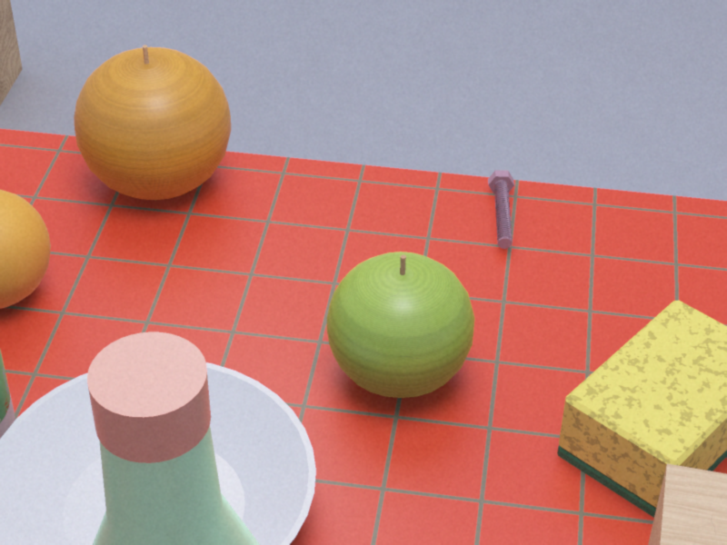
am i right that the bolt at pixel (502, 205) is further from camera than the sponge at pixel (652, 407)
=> Yes.
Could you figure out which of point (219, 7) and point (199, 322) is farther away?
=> point (219, 7)
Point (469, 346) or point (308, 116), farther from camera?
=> point (308, 116)
